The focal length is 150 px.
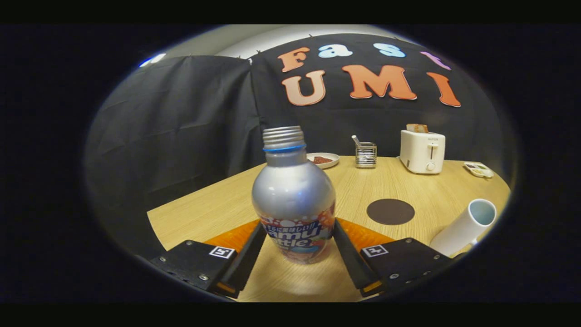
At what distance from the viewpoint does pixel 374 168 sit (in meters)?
0.51

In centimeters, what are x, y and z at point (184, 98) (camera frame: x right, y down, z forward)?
(-78.5, -58.5, 72.1)

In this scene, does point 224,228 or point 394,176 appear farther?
point 394,176

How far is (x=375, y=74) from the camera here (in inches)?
23.04

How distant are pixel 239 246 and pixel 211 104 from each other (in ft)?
3.88

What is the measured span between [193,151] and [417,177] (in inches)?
49.36

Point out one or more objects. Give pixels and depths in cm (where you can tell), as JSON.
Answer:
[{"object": "bottle", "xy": [293, 200], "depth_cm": 9.8}, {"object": "white cup", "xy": [465, 225]}, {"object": "dark round coaster", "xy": [390, 211], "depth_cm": 24.8}, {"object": "wooden table", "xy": [218, 213], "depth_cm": 31.6}]

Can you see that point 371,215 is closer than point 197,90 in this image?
Yes

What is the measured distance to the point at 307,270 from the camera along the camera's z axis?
0.474 ft

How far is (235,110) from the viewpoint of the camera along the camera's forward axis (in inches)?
42.18

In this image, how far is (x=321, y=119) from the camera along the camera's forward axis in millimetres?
940

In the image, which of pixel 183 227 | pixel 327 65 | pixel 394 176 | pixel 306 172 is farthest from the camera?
pixel 327 65

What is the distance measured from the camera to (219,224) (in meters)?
0.27

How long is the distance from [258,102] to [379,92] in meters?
0.96

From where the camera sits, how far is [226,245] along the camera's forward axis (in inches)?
3.64

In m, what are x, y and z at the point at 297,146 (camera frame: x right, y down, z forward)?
(0.002, -0.019, 0.102)

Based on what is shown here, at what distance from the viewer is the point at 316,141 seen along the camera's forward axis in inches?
40.78

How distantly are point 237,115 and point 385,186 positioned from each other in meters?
1.19
